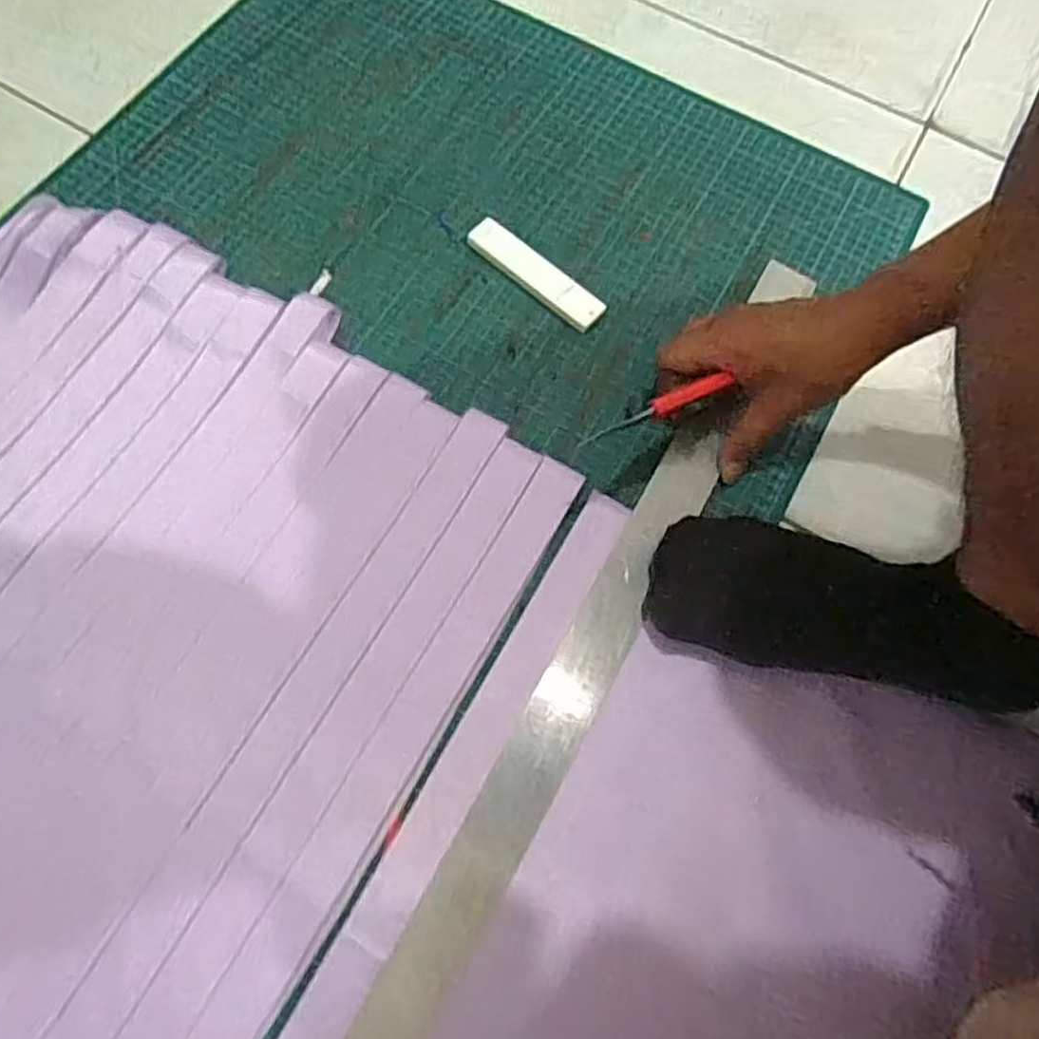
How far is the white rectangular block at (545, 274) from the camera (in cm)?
54.6
